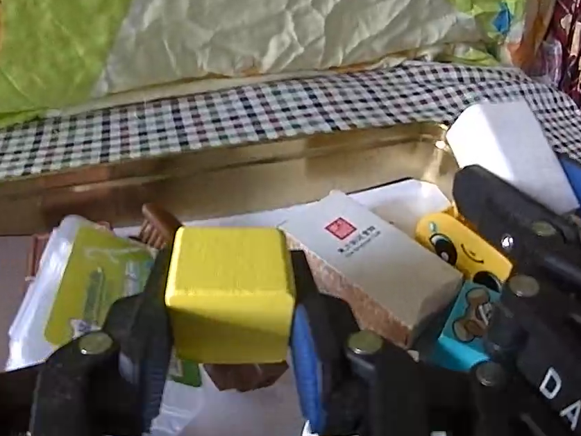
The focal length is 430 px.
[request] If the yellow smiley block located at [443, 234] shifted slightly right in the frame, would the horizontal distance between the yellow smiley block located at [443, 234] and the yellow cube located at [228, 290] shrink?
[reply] no
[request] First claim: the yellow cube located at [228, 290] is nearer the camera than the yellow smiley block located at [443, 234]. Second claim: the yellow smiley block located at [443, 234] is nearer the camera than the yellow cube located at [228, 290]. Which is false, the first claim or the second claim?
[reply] the second claim
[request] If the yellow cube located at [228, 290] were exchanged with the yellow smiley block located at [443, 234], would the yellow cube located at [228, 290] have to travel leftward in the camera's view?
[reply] no
